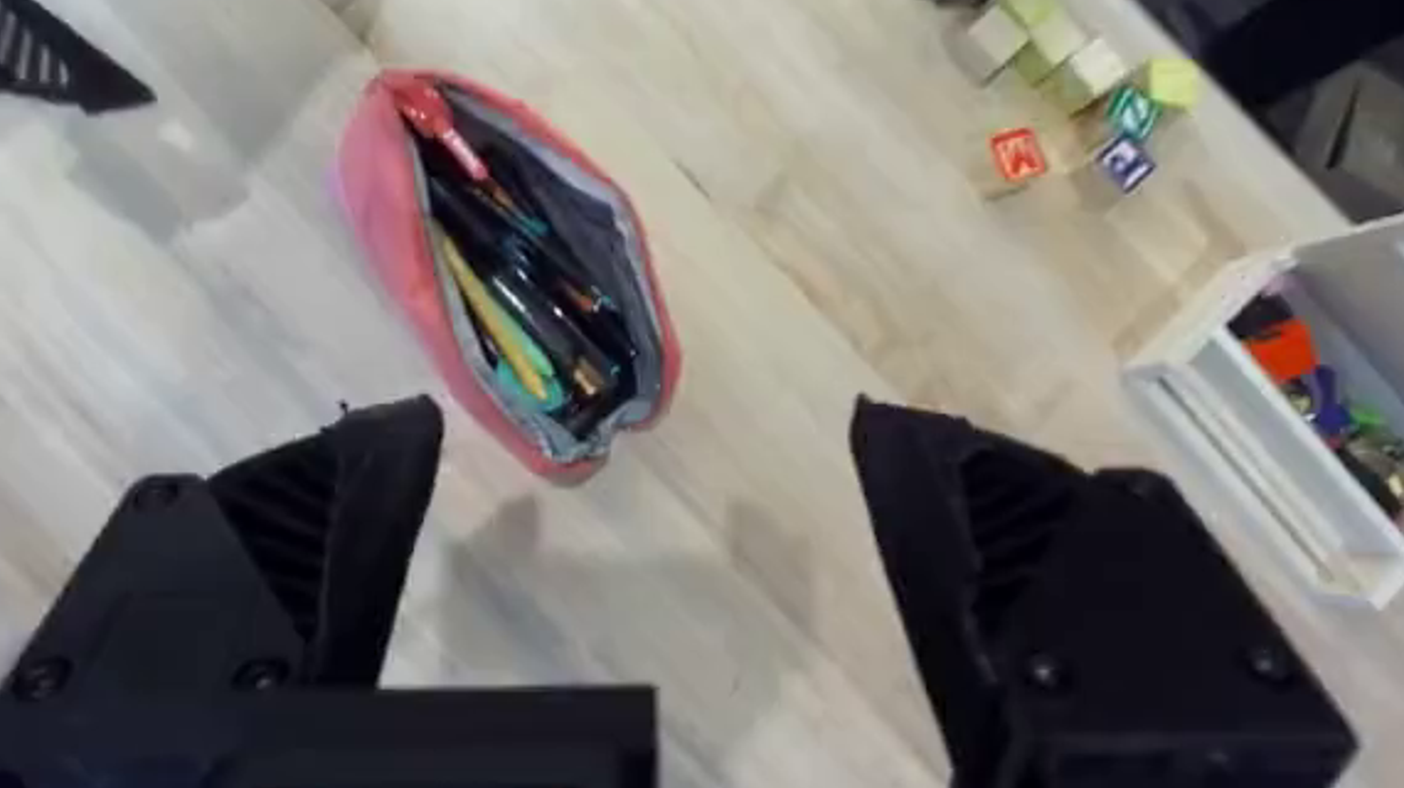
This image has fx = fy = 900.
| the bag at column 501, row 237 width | 112 millimetres |
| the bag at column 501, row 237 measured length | 203 millimetres |
